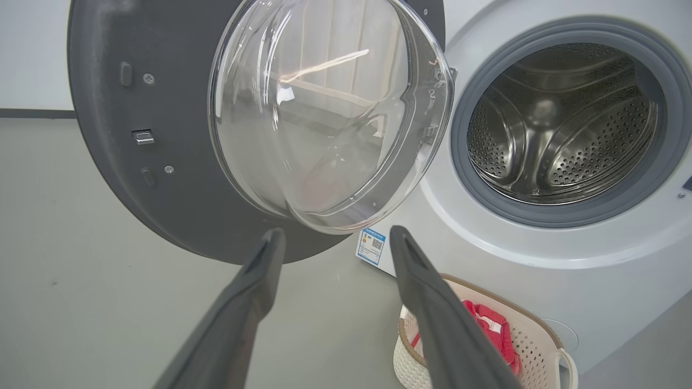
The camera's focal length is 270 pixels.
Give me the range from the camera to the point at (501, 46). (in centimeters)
40.6 cm.
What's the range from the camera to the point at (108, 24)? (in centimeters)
15.7 cm.
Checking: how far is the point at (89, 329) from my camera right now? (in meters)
0.515 m.
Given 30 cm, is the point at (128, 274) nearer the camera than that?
No.
